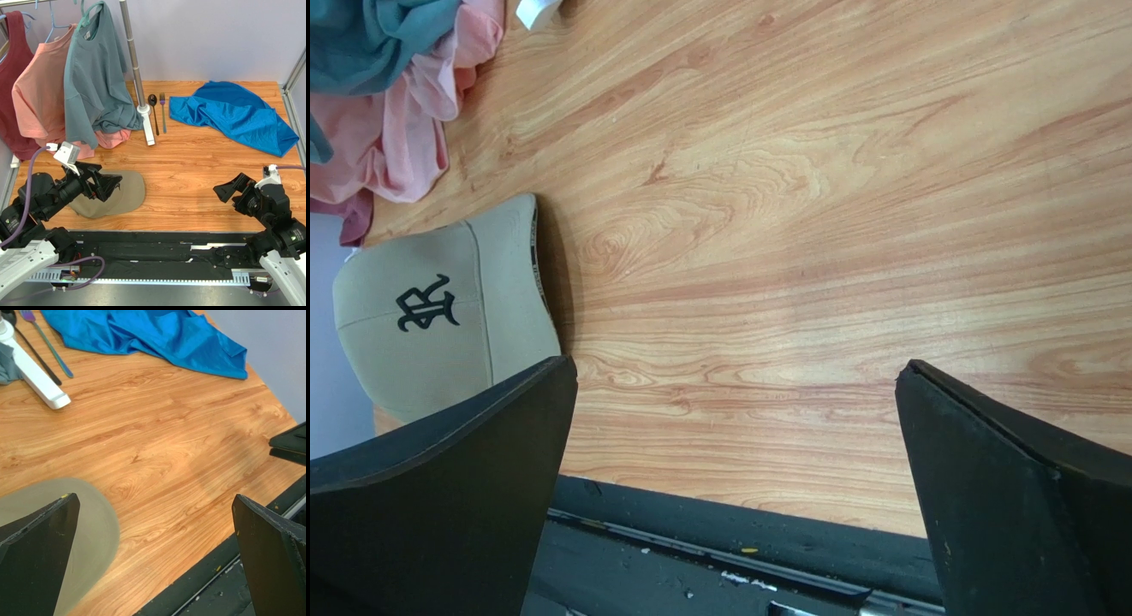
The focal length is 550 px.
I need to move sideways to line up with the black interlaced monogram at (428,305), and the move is 24.0 centimeters left.
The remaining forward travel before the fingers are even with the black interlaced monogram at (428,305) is 19.2 centimeters.
